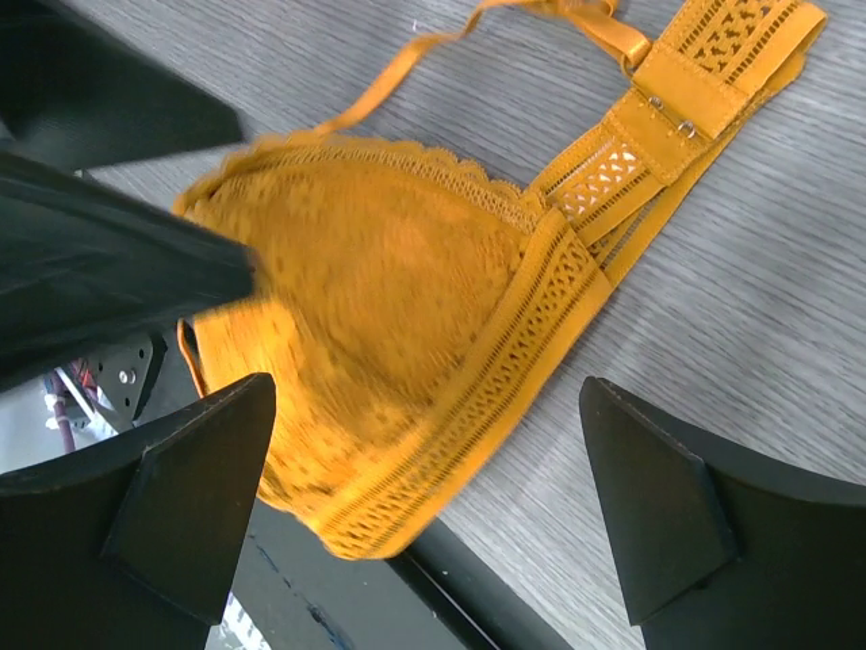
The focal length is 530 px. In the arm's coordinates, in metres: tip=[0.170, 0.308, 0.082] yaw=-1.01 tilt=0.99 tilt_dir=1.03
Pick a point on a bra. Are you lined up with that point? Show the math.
Bra: at (406, 325)
Spot straight below the gripper: (480, 376)
Gap right in the image ≈ -0.019 m
Gap up in the image ≈ 0.018 m
Image right, in the arm's axes = (cos(yaw), sin(yaw)) = (cos(-1.01), sin(-1.01)) = (0.532, -0.847)
Image up, in the arm's axes = (-sin(yaw), cos(yaw)) = (0.847, 0.532)
Move = gap right × image right + gap up × image up = -0.019 × (0.532, -0.847) + 0.018 × (0.847, 0.532) = (0.005, 0.026) m
New position = tip + move = (0.170, 0.308) + (0.005, 0.026) = (0.175, 0.334) m
Length of the move = √(0.005² + 0.026²) = 0.026 m
Lined up (within 0.02 m)? 0.026 ≥ 0.02, so no
